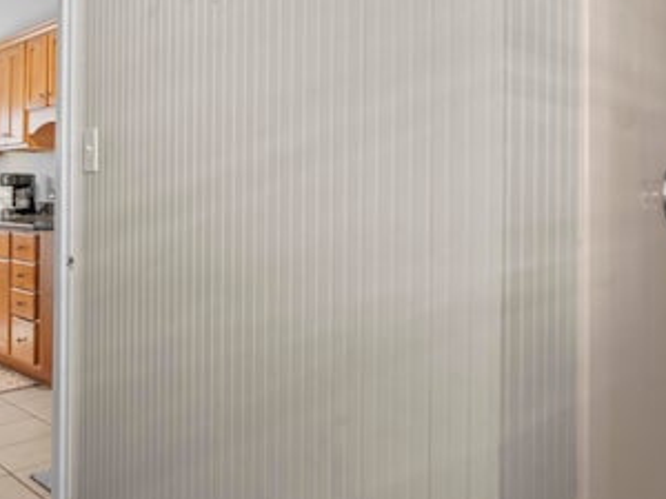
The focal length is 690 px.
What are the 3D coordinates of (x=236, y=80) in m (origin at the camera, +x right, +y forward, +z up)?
(-0.22, 1.62, 0.39)

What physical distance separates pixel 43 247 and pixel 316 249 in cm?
328

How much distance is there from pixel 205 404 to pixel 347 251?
0.63 meters

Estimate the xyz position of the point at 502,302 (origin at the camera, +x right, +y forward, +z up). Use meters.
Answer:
(0.28, 1.12, -0.09)

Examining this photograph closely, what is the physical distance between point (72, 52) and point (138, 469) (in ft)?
4.11

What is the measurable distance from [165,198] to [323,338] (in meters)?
0.67

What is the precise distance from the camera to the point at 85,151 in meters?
2.22

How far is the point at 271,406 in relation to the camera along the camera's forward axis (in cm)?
158

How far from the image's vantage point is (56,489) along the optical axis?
2.39m

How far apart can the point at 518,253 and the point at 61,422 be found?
1729 millimetres

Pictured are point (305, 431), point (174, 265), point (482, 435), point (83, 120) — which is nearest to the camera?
point (482, 435)

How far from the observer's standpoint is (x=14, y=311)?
15.0ft

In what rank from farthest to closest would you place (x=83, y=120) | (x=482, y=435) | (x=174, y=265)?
1. (x=83, y=120)
2. (x=174, y=265)
3. (x=482, y=435)

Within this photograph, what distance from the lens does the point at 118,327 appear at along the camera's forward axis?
2103mm

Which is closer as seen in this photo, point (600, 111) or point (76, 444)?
point (600, 111)

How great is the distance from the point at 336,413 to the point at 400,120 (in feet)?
1.97

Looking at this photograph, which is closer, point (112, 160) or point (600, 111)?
point (600, 111)

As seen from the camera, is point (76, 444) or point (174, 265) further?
point (76, 444)

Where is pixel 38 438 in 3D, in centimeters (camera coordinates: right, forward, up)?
(-131, 351, -85)

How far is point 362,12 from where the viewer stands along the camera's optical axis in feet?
4.28

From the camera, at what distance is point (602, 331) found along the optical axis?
4.38ft

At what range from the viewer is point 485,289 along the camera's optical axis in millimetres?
1136

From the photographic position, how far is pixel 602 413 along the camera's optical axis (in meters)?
1.35
